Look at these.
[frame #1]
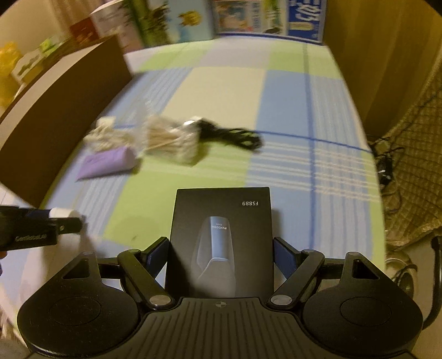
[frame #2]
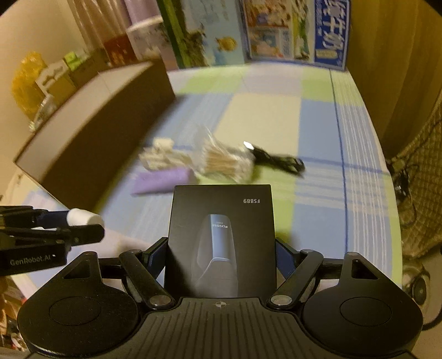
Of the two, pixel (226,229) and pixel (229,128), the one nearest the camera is pixel (226,229).
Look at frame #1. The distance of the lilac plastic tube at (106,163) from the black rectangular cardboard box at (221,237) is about 8 in.
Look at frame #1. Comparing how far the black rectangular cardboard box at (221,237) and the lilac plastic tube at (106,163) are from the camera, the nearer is the black rectangular cardboard box.
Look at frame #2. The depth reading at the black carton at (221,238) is 5 in.
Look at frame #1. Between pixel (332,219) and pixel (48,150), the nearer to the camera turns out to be pixel (332,219).
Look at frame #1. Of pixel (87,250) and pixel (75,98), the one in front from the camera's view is pixel (87,250).
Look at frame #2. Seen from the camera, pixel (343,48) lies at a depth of 14 in.
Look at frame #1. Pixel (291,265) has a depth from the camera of 4 in.
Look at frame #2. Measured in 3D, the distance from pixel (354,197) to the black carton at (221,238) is 9 in.
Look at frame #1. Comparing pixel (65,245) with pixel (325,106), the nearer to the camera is pixel (65,245).
